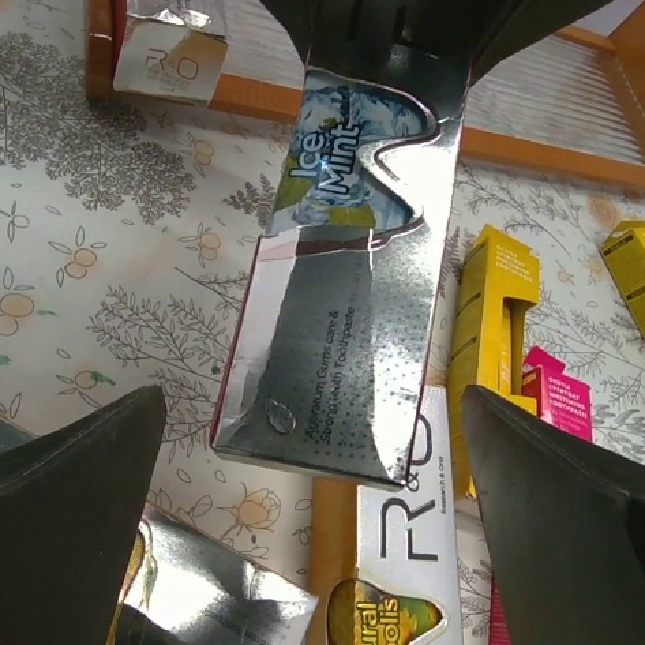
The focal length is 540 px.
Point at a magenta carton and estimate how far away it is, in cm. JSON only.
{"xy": [562, 396], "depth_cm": 28.2}
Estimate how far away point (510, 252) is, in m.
0.316
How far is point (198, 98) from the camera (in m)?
0.265
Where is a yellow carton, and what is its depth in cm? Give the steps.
Pixel: (501, 269)
Opposite edges: (449, 369), (522, 371)
Span in pixels = √((522 - 449)² + (371 - 369)²) = 73 px
Real span ≈ 4.2 cm
Distance = focal length · real span / span in pixels = 540 · 4.2 / 73 = 31.1 cm
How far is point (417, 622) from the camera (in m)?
0.199
